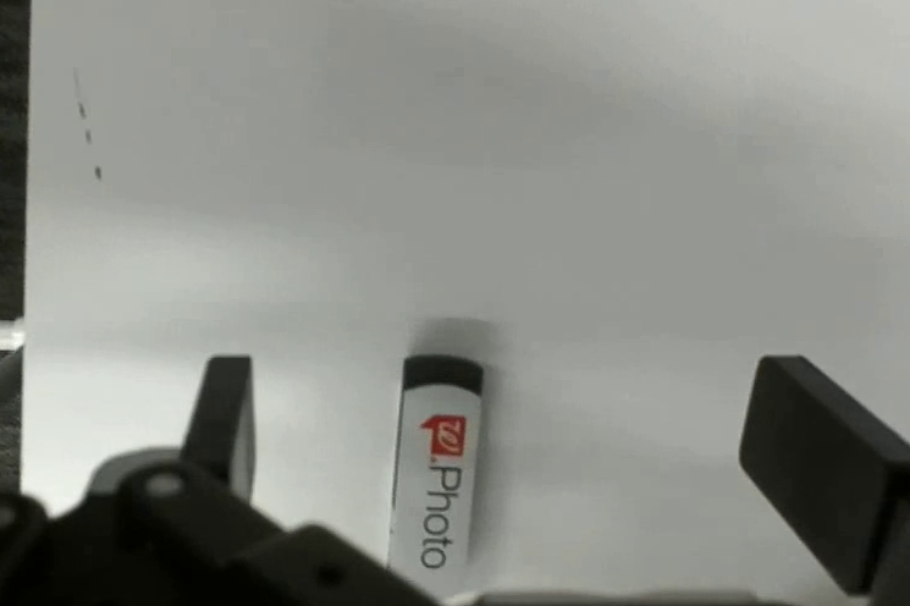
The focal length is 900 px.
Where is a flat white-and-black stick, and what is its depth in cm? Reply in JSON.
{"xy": [436, 474], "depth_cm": 20.9}
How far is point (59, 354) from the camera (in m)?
0.21
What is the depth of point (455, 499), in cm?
21.1
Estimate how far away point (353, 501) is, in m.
0.22
